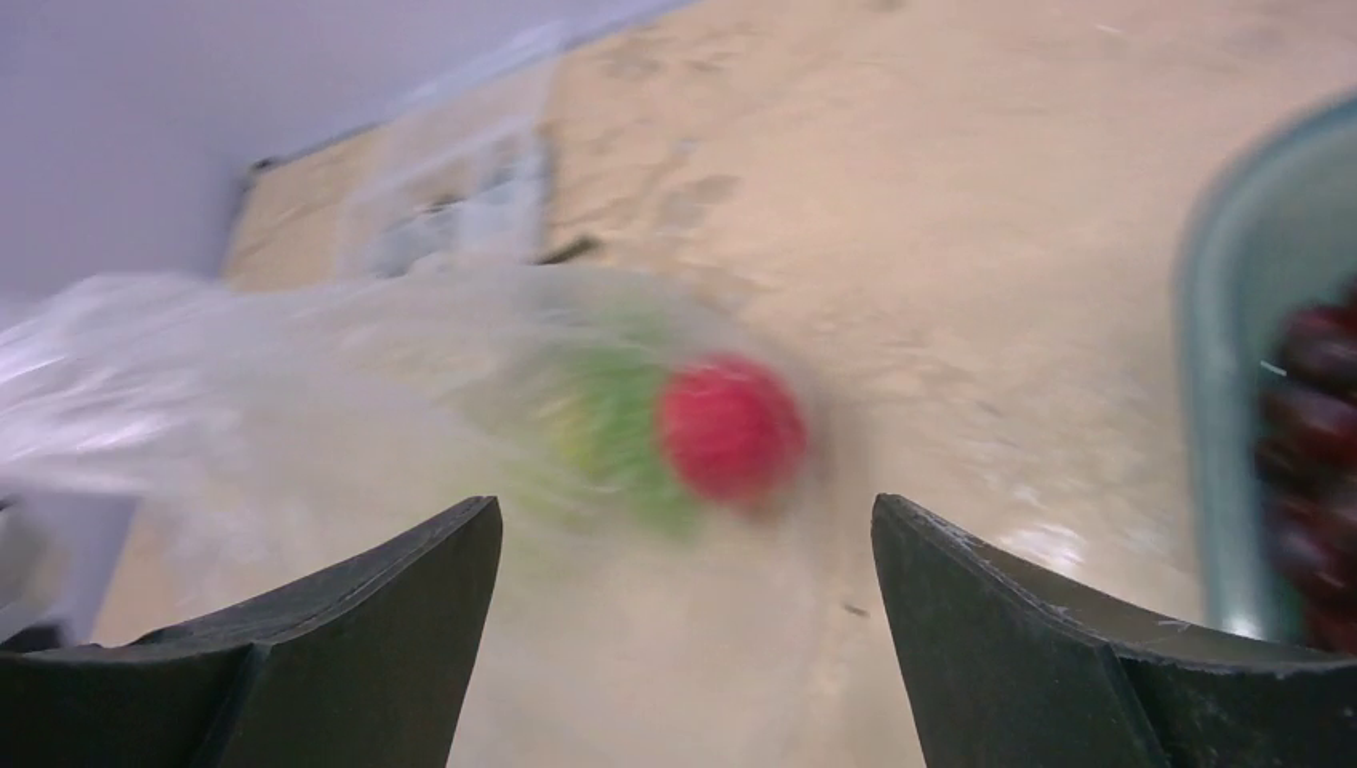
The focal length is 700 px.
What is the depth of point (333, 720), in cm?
8.0
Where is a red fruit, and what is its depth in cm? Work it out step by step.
Pixel: (732, 429)
Endpoints: (672, 468), (786, 388)
Apparent span = √((786 - 672)² + (468 - 388)²) = 139 px
Actual span ≈ 6.4 cm
Distance = focal length × actual span / apparent span = 700 × 6.4 / 139 = 32.2 cm
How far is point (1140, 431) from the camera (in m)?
0.293
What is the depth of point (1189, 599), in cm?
26.5
